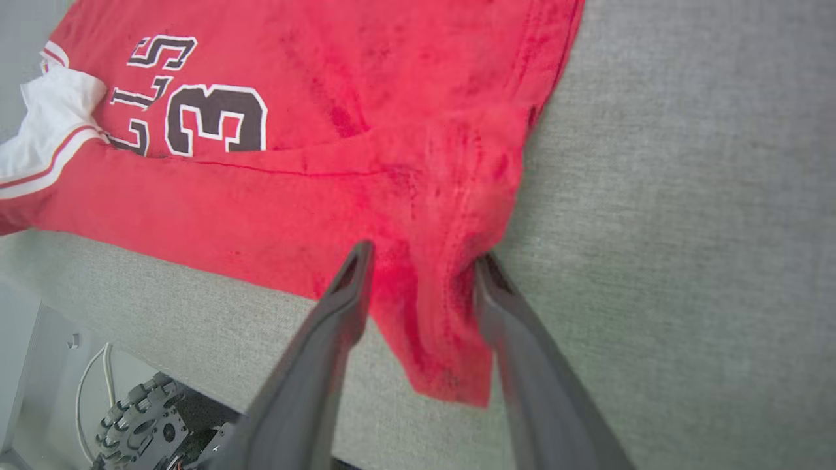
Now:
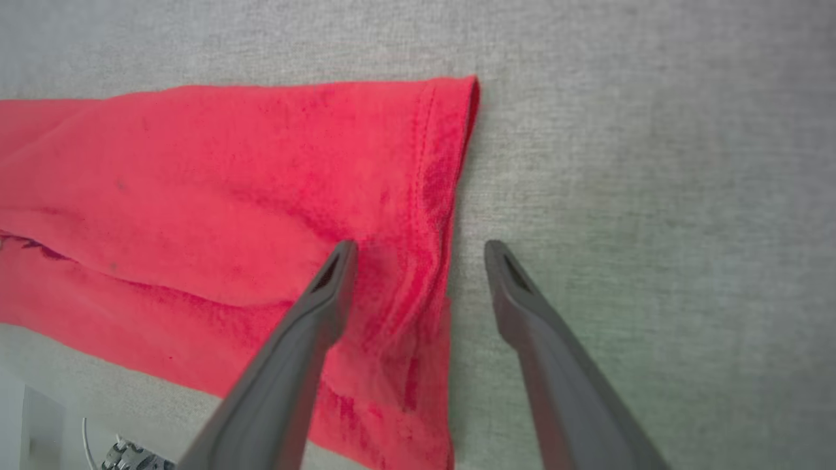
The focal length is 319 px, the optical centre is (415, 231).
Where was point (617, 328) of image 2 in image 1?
[704, 236]
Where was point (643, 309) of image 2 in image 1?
[728, 219]
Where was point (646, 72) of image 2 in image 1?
[732, 21]
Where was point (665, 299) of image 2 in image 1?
[750, 211]
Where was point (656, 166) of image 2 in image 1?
[741, 96]
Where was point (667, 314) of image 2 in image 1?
[751, 225]
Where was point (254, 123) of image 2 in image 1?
[370, 44]
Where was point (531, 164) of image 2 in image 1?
[628, 89]
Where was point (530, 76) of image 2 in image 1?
[631, 18]
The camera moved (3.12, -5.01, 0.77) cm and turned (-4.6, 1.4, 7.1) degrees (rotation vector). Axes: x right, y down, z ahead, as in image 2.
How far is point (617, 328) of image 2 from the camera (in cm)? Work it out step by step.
Same point in image 1: (704, 236)
Lens distortion: too large to triangulate
Depth by eye ≈ 10.1 cm
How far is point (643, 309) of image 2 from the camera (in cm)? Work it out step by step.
Same point in image 1: (728, 219)
Lens distortion: too large to triangulate
Depth by eye ≈ 9.8 cm
